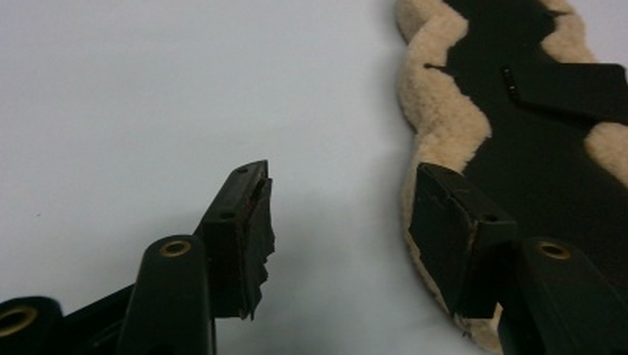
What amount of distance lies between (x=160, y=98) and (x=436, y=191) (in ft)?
0.521

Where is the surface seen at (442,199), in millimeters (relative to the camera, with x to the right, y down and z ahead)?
(33, 6, 88)

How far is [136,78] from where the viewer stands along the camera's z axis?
0.636 feet

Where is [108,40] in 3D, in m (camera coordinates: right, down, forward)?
(-0.127, -0.085, 0.209)

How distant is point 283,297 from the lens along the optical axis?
13.8cm

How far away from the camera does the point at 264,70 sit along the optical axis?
0.694ft

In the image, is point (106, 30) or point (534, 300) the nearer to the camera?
point (534, 300)

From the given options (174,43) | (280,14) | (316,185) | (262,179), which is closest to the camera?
(262,179)

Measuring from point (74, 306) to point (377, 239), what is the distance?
124 millimetres

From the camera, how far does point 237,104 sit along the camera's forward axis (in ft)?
0.631

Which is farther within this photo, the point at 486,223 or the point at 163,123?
the point at 163,123

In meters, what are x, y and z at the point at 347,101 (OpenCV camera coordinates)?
(0.020, -0.045, 0.205)

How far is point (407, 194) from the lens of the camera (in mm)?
161

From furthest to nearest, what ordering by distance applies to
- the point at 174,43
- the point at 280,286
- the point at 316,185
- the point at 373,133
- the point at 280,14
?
1. the point at 280,14
2. the point at 174,43
3. the point at 373,133
4. the point at 316,185
5. the point at 280,286

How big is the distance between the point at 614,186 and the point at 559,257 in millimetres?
131

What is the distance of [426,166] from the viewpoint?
3.98 inches

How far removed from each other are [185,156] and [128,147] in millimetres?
28

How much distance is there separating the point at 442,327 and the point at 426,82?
0.119 meters

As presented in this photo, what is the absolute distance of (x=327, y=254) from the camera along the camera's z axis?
150 millimetres

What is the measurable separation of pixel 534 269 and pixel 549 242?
0.012m

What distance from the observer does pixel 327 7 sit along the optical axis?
0.261 meters

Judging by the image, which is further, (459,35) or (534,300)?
(459,35)

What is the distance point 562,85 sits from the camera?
19.7 cm
